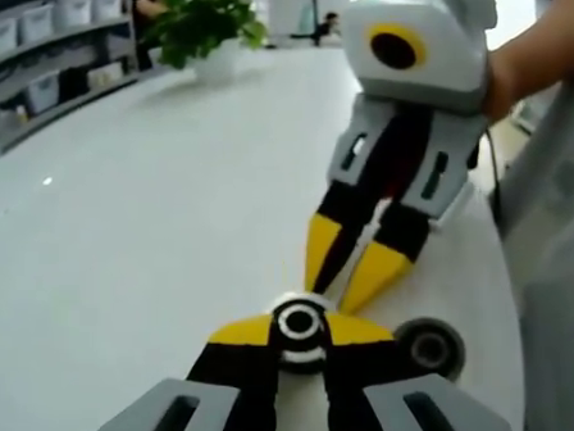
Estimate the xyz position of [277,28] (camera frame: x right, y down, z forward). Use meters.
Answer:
(-0.192, -3.305, 4.038)

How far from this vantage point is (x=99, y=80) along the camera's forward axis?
1.663 metres

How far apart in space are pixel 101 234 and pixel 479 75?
11.51 inches

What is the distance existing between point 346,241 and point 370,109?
8.1cm

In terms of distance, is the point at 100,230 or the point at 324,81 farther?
the point at 324,81

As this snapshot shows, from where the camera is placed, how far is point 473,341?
119 millimetres

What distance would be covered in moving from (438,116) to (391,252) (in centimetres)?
7.6

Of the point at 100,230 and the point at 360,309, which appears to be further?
the point at 100,230

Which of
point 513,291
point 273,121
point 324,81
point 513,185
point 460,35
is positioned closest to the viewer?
point 460,35

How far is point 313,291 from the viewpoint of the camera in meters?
0.151

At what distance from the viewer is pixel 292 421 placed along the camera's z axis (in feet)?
0.333

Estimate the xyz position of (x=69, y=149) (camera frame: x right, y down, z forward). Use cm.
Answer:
(-44.1, -12.0, 40.9)

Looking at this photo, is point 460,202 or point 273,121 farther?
point 273,121

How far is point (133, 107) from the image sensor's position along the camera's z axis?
0.602 metres

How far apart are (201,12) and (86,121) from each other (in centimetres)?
43.6

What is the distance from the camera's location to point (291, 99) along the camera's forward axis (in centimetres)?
49.4

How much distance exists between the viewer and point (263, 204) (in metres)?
0.235

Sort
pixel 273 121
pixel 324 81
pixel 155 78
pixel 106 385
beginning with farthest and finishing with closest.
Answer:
pixel 155 78
pixel 324 81
pixel 273 121
pixel 106 385

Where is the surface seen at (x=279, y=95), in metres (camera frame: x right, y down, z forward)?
(-0.015, -0.247, 0.525)

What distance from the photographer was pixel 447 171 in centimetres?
11.6

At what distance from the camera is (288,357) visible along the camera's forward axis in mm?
116

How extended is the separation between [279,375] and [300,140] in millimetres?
279

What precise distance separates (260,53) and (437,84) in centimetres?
155.7
